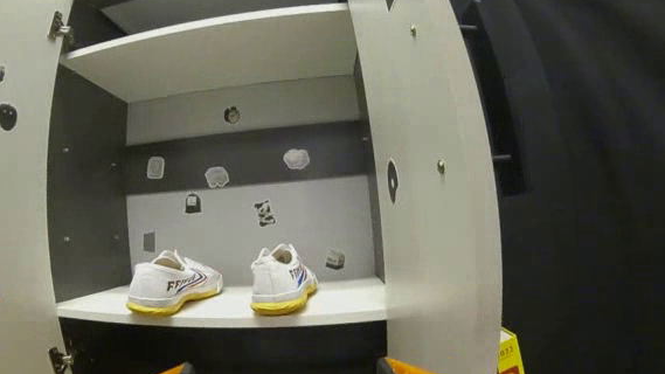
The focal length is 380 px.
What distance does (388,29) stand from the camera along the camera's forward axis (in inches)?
10.99

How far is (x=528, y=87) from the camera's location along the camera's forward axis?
90.5cm

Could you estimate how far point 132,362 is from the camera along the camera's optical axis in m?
0.573

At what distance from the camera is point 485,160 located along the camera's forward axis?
17.6 centimetres

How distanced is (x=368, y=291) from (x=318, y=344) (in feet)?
0.690

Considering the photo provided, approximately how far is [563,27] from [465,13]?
1.006ft

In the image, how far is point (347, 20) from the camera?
507 mm

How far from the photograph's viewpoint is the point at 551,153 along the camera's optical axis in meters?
0.873

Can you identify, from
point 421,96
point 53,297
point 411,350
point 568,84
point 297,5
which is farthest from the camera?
point 568,84

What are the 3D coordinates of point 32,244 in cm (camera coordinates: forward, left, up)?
(37.9, 40.0, -9.0)

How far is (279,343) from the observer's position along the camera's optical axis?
0.640 m

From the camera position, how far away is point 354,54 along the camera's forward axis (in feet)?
2.064

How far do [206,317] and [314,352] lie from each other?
0.981 ft

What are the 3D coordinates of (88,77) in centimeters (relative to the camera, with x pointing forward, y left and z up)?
(54.5, 43.4, 23.0)

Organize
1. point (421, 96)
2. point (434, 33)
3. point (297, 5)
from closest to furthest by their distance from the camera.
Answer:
1. point (434, 33)
2. point (421, 96)
3. point (297, 5)

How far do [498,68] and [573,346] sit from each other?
87.7 centimetres

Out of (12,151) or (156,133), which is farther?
(156,133)

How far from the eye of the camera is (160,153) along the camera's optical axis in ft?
2.315

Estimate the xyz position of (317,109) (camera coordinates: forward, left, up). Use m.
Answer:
(0.729, 0.028, 0.175)

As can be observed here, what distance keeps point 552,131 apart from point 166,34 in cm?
94.2

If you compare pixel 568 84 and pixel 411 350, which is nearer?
pixel 411 350

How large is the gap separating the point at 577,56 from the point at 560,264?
630 mm

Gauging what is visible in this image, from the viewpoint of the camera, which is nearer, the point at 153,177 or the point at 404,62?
the point at 404,62
